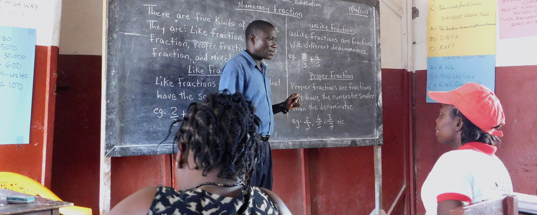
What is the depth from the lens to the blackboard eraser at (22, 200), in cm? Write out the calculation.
Edge pixels: (6, 199), (35, 199)
True size across the view ≈ 10.9 cm
Apparent size = 35 − 6 = 29 px
Focal length ≈ 410 px
Depth = focal length × true size / apparent size = 410 × 10.9 / 29 = 154.1 cm
